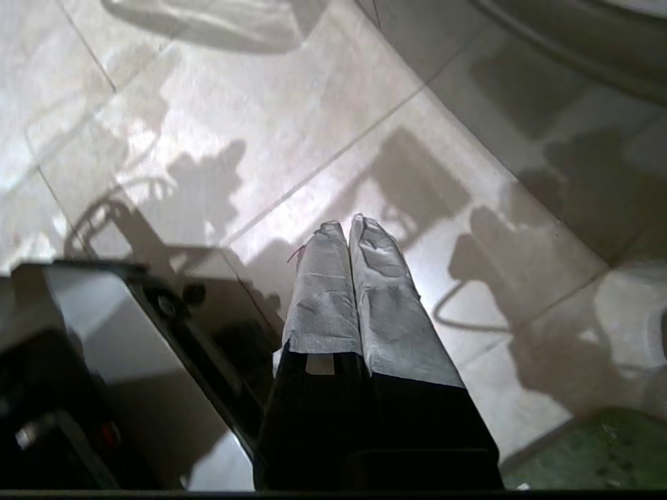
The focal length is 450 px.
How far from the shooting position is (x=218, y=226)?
683mm

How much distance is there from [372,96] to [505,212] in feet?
0.792

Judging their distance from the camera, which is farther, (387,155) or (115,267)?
(387,155)

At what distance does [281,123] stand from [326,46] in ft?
0.424

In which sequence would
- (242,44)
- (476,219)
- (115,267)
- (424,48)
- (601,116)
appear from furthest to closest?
1. (242,44)
2. (476,219)
3. (424,48)
4. (115,267)
5. (601,116)

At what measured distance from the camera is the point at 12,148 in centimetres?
78.6

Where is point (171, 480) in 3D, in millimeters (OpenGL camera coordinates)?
(-151, -215, -409)

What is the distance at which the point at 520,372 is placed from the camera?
0.574 metres

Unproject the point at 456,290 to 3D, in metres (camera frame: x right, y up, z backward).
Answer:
(0.160, -0.053, -0.598)

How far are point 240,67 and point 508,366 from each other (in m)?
0.573

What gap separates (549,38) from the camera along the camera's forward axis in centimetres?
30.2

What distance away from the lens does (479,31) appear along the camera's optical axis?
0.370 meters

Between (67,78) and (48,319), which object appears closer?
(48,319)

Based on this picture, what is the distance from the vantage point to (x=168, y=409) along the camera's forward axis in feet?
1.349

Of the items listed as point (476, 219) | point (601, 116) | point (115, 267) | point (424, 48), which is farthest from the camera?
point (476, 219)

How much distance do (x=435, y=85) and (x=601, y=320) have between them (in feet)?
1.160

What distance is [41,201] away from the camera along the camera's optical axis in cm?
76.6

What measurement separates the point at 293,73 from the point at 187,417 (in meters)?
0.495

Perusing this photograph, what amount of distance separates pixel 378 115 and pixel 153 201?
14.91 inches

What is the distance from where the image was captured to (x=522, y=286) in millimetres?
580

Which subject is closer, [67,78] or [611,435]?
[611,435]

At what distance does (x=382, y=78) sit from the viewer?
63.4 cm

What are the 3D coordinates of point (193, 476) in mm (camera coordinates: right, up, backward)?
(-129, -208, -404)
